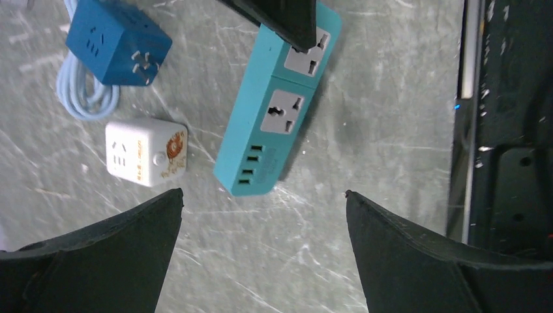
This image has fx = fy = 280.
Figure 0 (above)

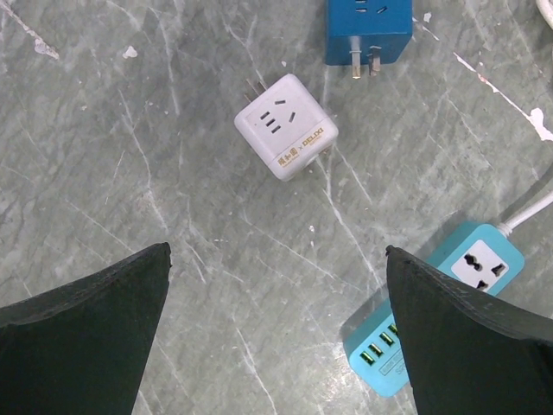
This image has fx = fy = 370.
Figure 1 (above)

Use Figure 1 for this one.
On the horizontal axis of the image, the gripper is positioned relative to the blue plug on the left.
